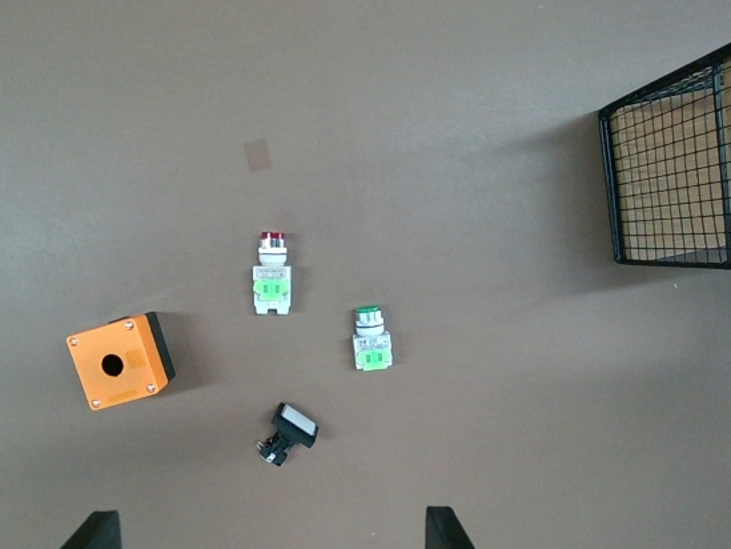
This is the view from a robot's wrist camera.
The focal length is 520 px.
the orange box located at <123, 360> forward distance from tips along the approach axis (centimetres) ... 33
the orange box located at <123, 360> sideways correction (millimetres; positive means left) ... +168
